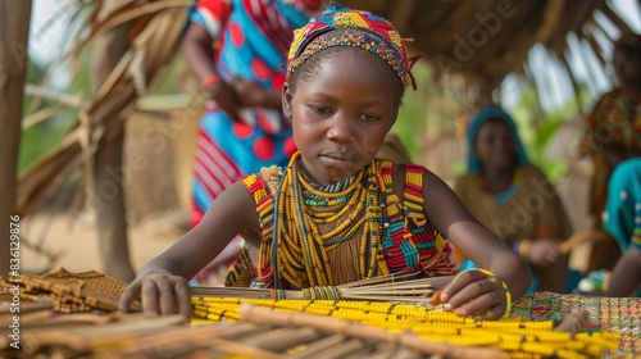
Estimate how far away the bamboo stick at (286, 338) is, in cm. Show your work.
Opposite edges: (239, 342), (322, 334)
Real size ≈ 13.0 cm
Apparent size = √((322 − 239)² + (342 − 334)²) = 83 px
Focal length ≈ 850 px
Distance = focal length × real size / apparent size = 850 × 13.0 / 83 = 133.1 cm
